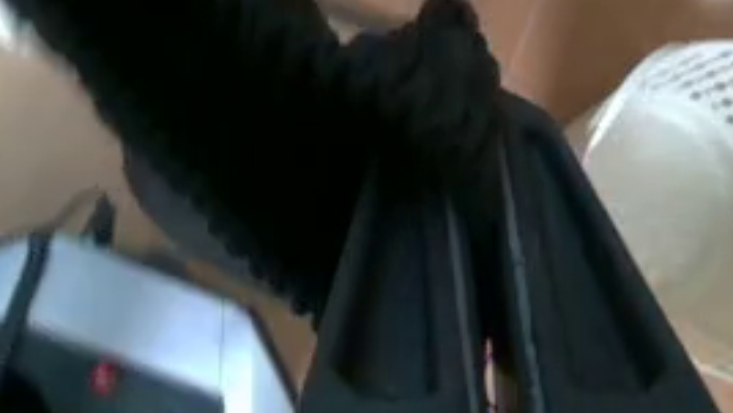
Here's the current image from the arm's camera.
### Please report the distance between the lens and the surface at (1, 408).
Maybe 100.6 cm.

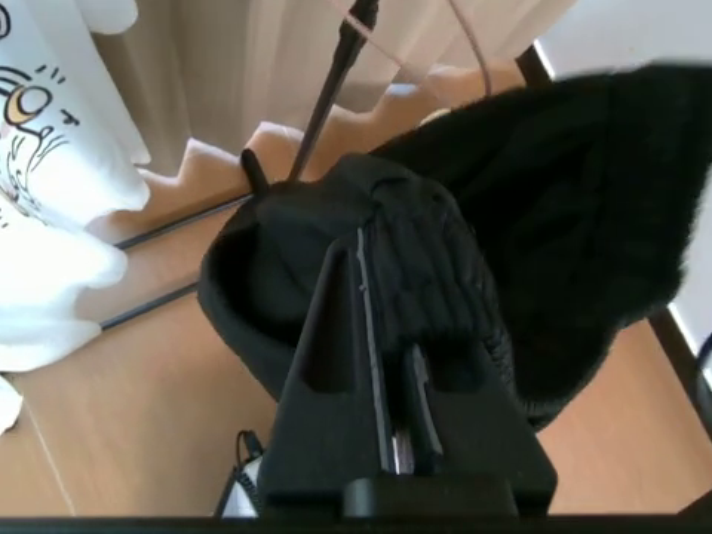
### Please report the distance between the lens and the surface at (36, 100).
Maybe 47.3 cm.

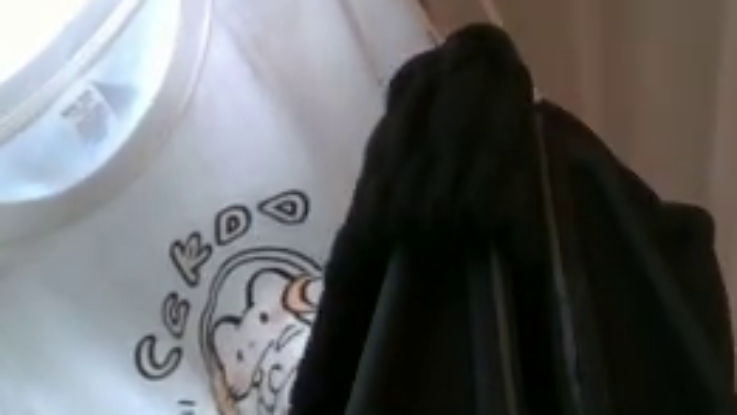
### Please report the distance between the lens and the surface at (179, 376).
Maybe 62.6 cm.

